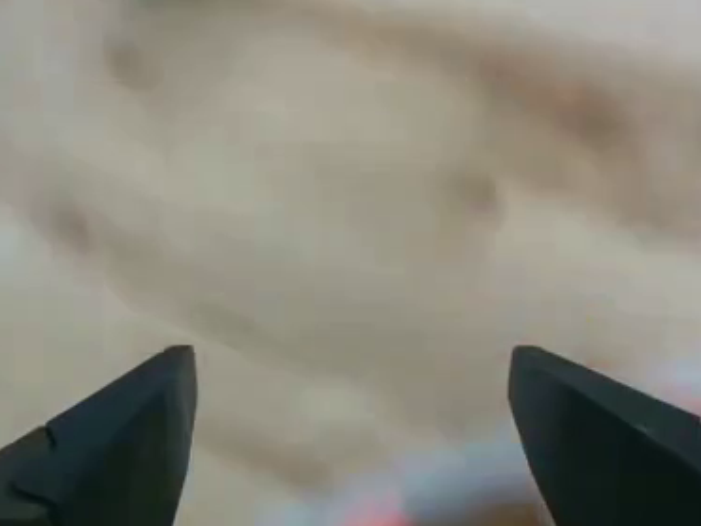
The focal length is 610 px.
Question: what is distance of the spot at column 556, row 266 to the camera
Tell me briefly.
Answer: 222 mm.

Question: Report the depth value at the spot at column 65, row 291. Tell me briefly.
Answer: About 242 mm from the camera.

Question: What is the depth value of the spot at column 549, row 498? Tell me briefly.
Answer: Maybe 97 mm.

Question: Are the camera and the spot at column 374, row 336 more than 100 mm apart? Yes or no?
Answer: Yes

Question: delta depth the spot at column 309, row 266 vs the spot at column 97, row 487? Tell me briefly.
Answer: by 169 mm

Question: I want to know how far the spot at column 81, row 115 is from the camera. Tell me briefly.
Answer: Approximately 244 mm.

